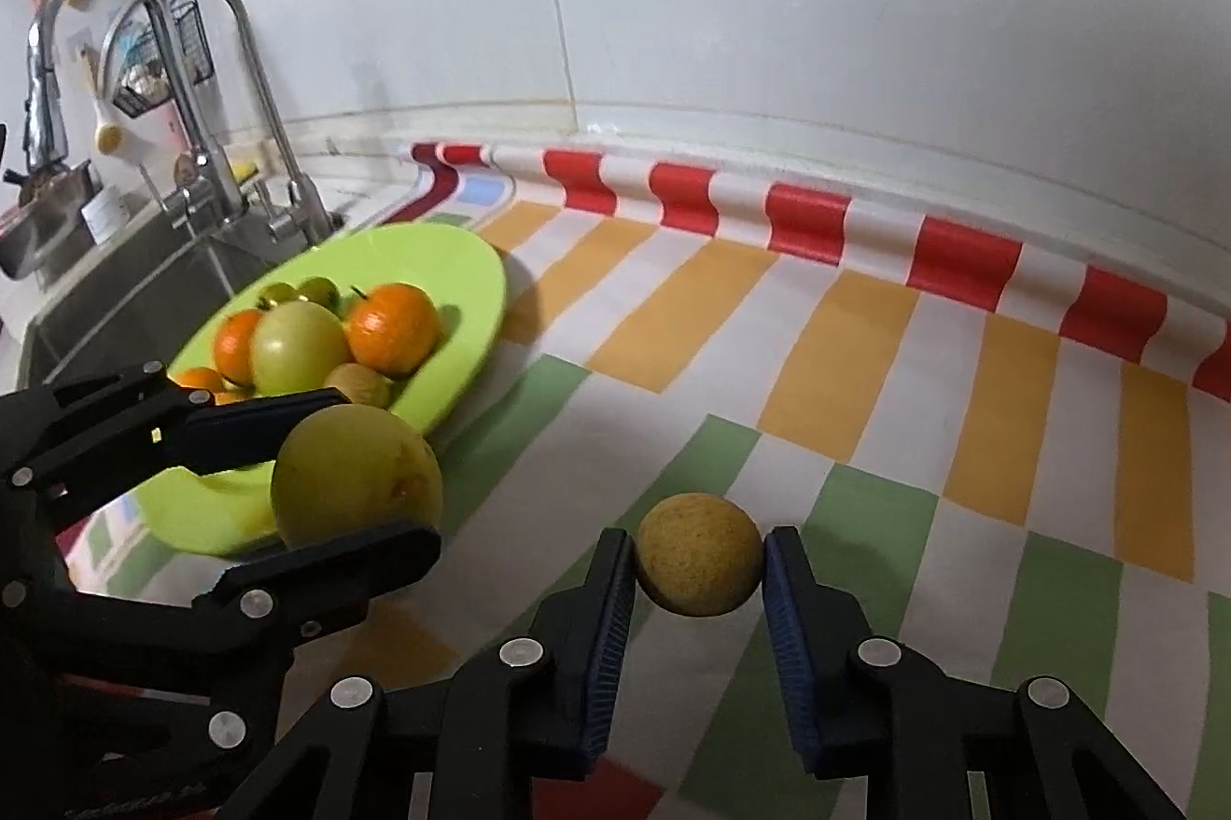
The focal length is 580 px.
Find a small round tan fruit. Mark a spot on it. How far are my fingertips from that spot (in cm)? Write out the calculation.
Where the fingertips would meet: at (702, 547), depth ~ 12.9 cm
Small round tan fruit: at (697, 555), depth ~ 10.8 cm
Forward = object depth - fingertip depth = 10.8 - 12.9 = -2.1 cm
Right of the fingertips ~ -0.1 cm
Down from the fingertips ~ -0.4 cm
Total distance = sqrt(forward**2 + right**2 + down**2) = sqrt((-2.1)**2 + (-0.1)**2 + (-0.4)**2) = 2.1 cm
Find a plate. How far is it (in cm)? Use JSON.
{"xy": [465, 289], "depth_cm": 25.0}
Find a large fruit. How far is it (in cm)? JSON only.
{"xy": [353, 474], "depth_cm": 11.9}
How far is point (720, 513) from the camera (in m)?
0.12
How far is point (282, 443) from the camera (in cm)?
13.1
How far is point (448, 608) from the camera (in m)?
0.16
